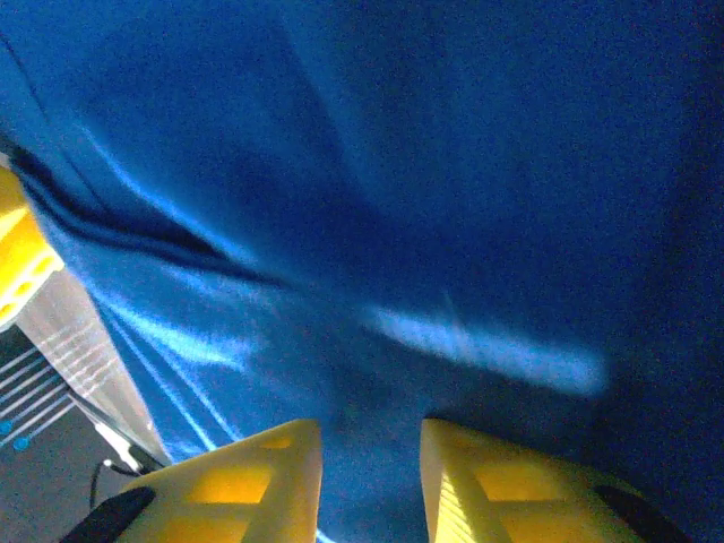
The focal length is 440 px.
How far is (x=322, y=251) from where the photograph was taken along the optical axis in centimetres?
9.4

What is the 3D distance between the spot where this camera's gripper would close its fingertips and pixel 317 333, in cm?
2.7

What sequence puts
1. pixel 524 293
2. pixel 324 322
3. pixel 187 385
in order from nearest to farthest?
1. pixel 524 293
2. pixel 324 322
3. pixel 187 385

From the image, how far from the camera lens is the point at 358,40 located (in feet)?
0.224

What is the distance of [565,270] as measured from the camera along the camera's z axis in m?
0.071

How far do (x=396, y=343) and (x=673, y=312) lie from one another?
4.9 centimetres

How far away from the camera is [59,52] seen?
116 mm

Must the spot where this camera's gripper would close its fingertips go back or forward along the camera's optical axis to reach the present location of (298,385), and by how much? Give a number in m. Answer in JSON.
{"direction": "forward", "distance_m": 0.024}

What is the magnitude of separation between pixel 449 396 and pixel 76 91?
12.7cm

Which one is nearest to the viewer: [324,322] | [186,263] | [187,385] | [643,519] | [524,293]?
[643,519]

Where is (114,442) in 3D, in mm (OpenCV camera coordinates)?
(-401, 269, 707)

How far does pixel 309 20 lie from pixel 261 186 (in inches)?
1.45

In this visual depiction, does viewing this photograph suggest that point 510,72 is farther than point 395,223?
No

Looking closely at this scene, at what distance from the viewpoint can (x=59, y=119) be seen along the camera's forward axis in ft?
0.430

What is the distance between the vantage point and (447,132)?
0.070 m

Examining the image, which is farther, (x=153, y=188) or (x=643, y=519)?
(x=153, y=188)

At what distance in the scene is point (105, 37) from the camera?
0.103m

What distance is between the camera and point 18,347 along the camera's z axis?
2.116ft

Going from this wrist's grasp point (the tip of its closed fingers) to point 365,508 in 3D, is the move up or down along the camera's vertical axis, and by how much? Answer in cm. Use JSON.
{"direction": "down", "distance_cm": 3.1}

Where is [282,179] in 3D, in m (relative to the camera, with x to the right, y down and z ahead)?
(-0.017, -0.021, 0.094)

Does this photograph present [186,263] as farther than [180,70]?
Yes

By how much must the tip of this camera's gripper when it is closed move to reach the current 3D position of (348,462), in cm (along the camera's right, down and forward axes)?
(-0.5, 1.6, 2.6)

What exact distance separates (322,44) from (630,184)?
0.169 feet

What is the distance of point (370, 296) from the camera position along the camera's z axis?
90mm

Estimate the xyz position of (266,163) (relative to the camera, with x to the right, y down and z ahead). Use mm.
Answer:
(-21, -24, 95)

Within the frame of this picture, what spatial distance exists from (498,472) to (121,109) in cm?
12.1
